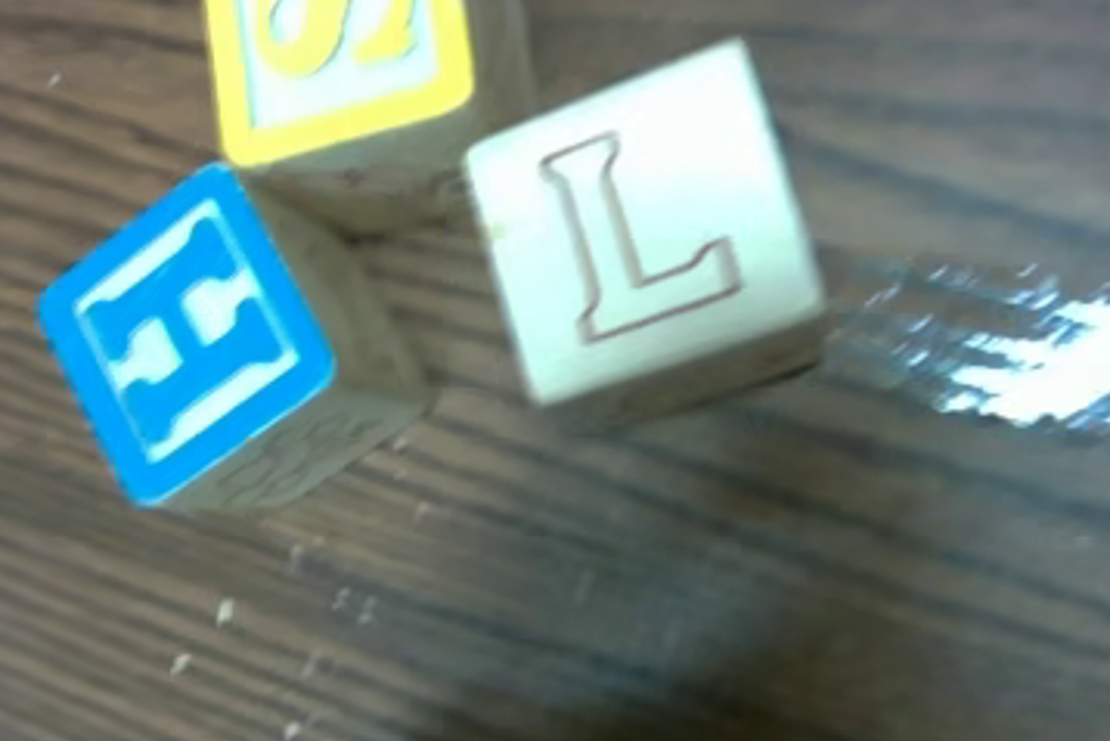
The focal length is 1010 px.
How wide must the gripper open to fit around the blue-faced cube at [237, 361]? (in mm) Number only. 39
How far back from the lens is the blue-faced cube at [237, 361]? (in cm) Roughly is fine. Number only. 11
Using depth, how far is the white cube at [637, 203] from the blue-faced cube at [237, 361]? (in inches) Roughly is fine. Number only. 2
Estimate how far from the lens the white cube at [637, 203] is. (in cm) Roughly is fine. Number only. 10
